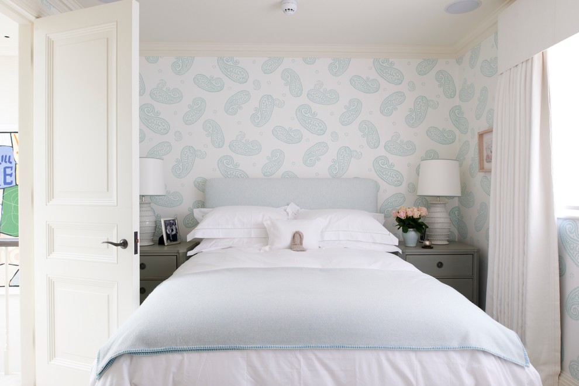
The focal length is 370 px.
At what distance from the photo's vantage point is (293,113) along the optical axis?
3.51 metres

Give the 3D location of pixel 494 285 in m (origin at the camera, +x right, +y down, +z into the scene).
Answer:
(1.46, 0.66, 2.62)

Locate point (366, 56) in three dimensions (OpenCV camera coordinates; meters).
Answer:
(0.73, -1.30, 3.51)

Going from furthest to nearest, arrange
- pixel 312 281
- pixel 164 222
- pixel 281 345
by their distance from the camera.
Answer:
pixel 164 222 > pixel 312 281 > pixel 281 345

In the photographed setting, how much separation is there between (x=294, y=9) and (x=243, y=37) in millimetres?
770

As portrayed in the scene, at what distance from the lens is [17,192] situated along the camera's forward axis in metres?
3.93

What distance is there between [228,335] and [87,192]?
1.24m

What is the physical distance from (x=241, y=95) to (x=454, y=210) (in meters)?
2.33

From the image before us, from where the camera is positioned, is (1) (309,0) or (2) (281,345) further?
(1) (309,0)

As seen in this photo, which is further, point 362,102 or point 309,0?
point 362,102

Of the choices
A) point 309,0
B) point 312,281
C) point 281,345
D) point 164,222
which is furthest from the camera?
point 164,222

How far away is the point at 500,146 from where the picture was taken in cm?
261

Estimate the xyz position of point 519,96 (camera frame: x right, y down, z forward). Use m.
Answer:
(1.52, -0.64, 2.43)

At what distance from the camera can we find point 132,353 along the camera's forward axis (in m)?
1.36

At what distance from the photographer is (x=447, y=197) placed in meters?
3.54

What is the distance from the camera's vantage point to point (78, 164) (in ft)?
6.84

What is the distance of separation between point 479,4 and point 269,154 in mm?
2048

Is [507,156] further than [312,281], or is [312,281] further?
[507,156]

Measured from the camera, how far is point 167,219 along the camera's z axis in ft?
10.5

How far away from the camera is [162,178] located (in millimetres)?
3285

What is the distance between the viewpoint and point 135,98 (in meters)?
1.98

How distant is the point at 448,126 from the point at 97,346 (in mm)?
3367

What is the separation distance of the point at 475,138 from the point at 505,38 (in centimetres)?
89
